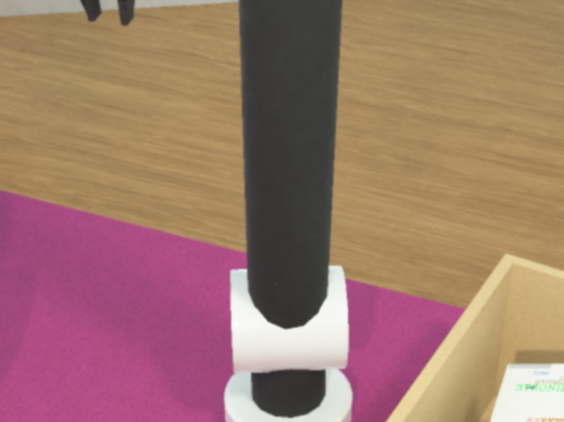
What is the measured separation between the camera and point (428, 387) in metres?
0.852

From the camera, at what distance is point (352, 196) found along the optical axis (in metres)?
2.816

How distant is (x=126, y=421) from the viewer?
106.0 cm

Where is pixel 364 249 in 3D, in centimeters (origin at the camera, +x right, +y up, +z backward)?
(20.1, -9.4, -261.5)

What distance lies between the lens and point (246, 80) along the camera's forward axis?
2.546 ft

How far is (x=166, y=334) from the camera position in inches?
46.01

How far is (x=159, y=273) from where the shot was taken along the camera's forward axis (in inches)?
49.63

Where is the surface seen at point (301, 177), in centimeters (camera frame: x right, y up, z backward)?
(1.5, 2.6, -81.8)

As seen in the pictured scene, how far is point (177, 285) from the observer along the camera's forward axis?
4.075 feet

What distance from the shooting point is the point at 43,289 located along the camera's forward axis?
4.063 ft

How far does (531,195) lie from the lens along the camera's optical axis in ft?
9.237

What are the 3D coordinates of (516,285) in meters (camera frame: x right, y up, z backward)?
(0.218, -0.069, -0.996)
